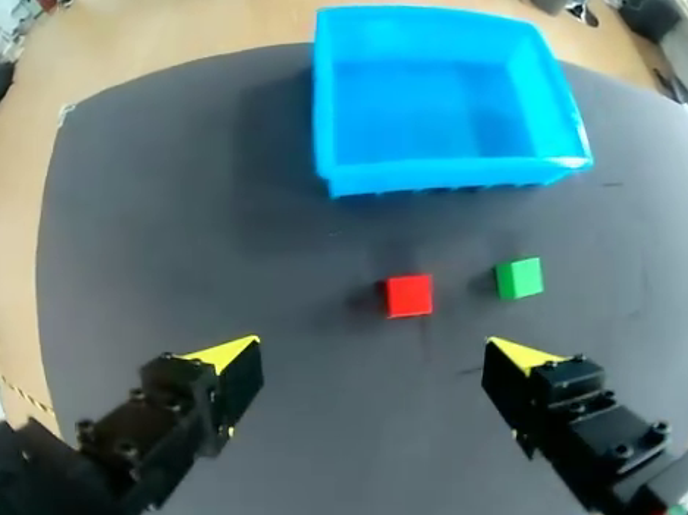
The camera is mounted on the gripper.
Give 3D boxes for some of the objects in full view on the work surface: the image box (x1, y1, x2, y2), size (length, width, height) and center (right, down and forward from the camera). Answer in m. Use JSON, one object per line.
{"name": "green cube", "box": [496, 257, 544, 299], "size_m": [0.034, 0.031, 0.029], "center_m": [0.148, 0.021, 0.236]}
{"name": "blue plastic bin", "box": [314, 6, 593, 197], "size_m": [0.232, 0.173, 0.074], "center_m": [0.093, -0.141, 0.233]}

